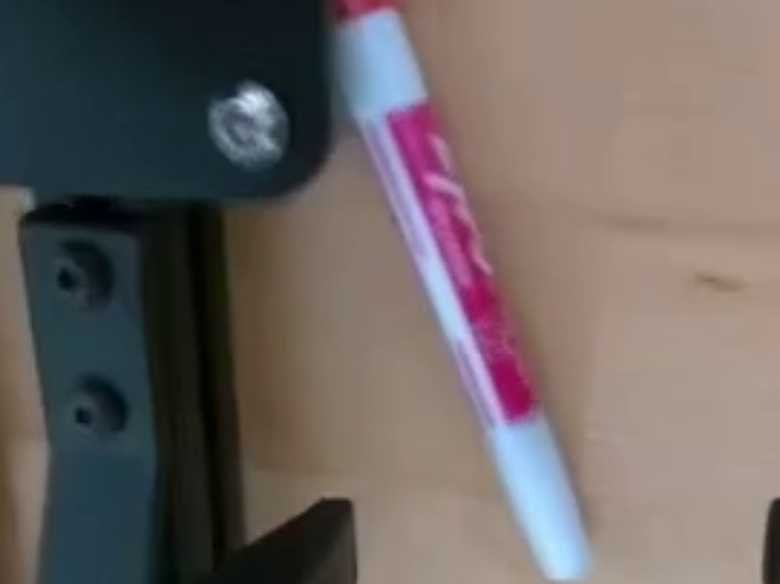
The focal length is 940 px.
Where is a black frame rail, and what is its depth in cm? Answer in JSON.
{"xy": [107, 424], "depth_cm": 13.8}
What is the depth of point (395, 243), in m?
0.150
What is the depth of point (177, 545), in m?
0.148
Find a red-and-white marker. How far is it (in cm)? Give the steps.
Pixel: (444, 237)
Endpoints: (407, 245), (472, 222)
Apparent size = sqrt((472 - 407)^2 + (245 - 222)^2) = 69 px
Actual size ≈ 1.1 cm
Depth = focal length * actual size / apparent size = 940 * 1.1 / 69 = 15.0 cm
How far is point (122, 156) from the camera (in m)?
0.122
